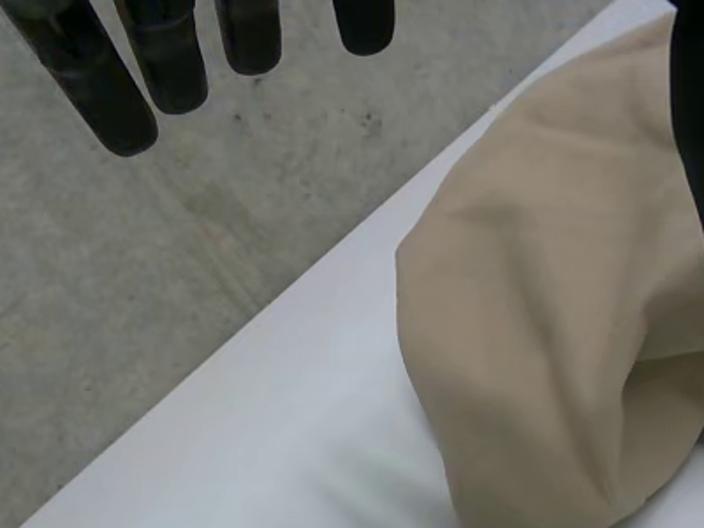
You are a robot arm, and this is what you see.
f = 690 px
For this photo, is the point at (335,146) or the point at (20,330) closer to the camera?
the point at (20,330)
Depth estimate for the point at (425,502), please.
approximately 30.8 cm
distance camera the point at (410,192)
approximately 70.1 cm
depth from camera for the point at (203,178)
approximately 63.8 cm
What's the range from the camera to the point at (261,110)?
approximately 66.0 cm
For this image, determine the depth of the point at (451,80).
approximately 75.9 cm
